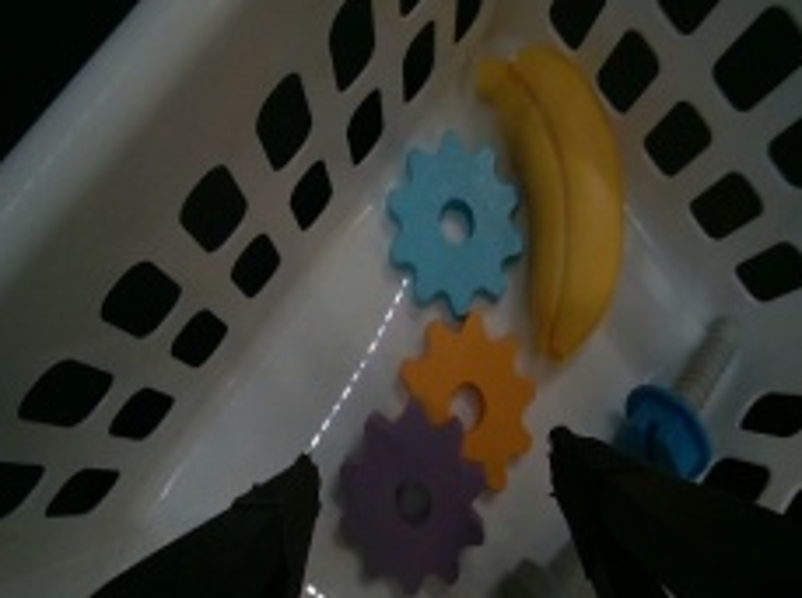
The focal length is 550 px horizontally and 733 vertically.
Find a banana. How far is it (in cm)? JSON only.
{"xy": [558, 134], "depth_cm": 19.6}
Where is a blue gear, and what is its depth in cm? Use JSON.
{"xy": [443, 183], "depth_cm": 21.2}
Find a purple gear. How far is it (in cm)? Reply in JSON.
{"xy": [411, 491], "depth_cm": 20.2}
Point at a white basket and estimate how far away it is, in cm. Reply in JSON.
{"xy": [113, 456], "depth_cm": 17.0}
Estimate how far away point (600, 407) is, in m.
0.219
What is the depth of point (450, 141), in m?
0.212
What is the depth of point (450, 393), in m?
0.206
